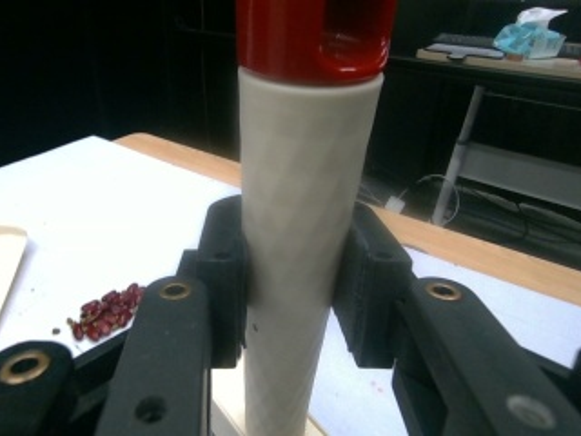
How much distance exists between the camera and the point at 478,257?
0.464 m

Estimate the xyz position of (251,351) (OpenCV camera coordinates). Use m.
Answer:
(-0.011, 0.036, 0.106)

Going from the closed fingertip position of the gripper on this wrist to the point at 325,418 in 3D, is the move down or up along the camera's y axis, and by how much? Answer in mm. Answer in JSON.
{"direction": "down", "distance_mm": 126}

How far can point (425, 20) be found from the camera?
1.648 meters

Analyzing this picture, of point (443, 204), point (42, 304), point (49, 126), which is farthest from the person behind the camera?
point (443, 204)

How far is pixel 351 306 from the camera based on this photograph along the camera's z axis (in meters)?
0.084

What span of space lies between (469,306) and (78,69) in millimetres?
1503

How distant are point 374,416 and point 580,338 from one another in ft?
0.652

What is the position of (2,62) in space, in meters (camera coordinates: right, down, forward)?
(-0.817, -0.442, 1.041)

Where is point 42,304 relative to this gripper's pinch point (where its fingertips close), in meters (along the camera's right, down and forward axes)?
(-0.213, 0.069, 0.210)

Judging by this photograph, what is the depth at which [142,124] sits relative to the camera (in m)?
1.568

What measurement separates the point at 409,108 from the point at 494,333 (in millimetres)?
1790

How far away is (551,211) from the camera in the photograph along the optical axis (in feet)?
5.929

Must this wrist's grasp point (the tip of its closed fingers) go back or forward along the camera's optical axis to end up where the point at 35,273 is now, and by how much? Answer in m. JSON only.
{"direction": "forward", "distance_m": 0.242}

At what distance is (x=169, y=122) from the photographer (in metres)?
1.609

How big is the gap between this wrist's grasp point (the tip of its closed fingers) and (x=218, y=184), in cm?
43.4

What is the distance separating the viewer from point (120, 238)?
0.412 m

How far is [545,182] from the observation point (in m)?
1.522

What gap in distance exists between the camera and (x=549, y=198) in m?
1.544

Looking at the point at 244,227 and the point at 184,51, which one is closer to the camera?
the point at 244,227

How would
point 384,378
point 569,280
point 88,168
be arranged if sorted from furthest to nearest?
point 88,168
point 569,280
point 384,378

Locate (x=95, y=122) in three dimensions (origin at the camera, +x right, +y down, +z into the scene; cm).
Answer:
(-71.6, -35.0, 138.3)

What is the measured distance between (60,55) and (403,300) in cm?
145.3

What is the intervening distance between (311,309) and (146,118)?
1.664 meters

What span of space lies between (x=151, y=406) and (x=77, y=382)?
0.020 meters

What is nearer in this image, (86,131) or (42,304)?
(42,304)

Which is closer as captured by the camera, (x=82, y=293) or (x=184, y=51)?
(x=82, y=293)
